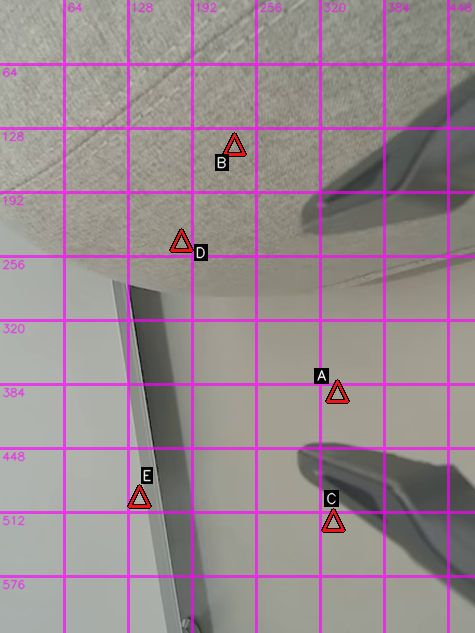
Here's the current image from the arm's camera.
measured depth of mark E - 57.1 cm
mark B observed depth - 16.7 cm
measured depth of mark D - 22.3 cm
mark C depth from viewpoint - 50.1 cm
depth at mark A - 49.2 cm
